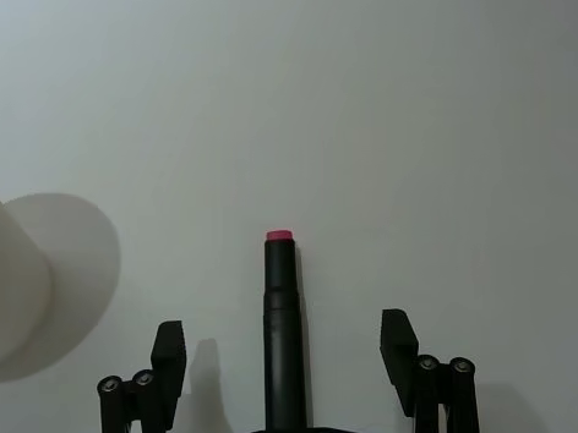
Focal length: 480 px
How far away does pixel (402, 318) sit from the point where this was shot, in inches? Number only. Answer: 6.6
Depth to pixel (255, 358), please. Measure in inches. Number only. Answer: 8.7
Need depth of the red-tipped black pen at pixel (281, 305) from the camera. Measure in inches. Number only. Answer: 8.2
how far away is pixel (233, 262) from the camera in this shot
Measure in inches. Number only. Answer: 9.6
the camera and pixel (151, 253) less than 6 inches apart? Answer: No
